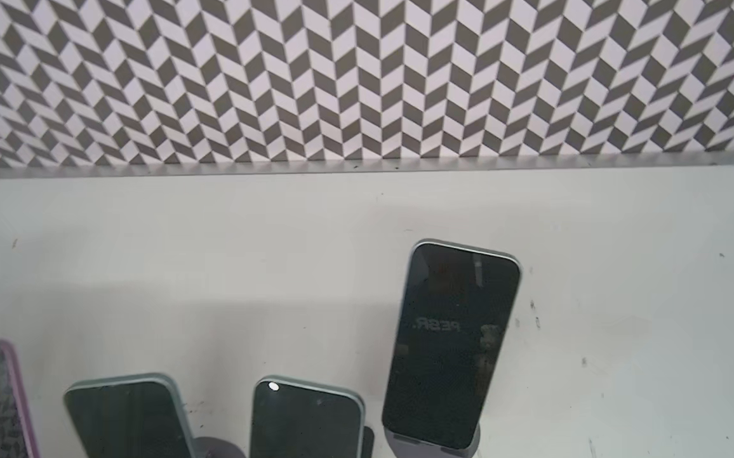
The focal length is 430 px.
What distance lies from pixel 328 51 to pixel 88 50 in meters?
0.25

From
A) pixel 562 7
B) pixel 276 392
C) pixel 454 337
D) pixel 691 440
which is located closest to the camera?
pixel 276 392

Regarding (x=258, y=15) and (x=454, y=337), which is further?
(x=258, y=15)

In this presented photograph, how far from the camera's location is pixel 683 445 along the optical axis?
34.9 cm

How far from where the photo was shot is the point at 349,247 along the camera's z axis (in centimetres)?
49.2

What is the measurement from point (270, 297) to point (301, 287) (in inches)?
1.41

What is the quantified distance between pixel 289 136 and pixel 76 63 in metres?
0.23

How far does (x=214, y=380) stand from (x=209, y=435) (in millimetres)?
51

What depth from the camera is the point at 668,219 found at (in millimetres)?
491

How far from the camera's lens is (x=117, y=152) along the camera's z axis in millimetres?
552

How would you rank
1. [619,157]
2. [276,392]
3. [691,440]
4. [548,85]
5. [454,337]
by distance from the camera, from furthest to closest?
[619,157] → [548,85] → [691,440] → [454,337] → [276,392]

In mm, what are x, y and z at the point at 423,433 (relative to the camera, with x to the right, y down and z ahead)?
(44, 146, 305)

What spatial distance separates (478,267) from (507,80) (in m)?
0.29

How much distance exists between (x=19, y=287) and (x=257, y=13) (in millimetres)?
404

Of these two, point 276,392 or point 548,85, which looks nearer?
point 276,392

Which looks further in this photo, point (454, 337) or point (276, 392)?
point (454, 337)

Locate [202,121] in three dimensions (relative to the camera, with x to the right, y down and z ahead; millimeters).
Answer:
(-194, -115, 523)

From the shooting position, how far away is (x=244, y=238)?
51.0 cm

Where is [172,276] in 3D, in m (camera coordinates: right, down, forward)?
(-0.225, 0.054, 0.481)

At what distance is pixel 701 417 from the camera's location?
0.36 meters

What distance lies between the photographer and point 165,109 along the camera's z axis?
0.51m

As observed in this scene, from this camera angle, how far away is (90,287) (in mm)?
478

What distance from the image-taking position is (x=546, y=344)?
41.1cm
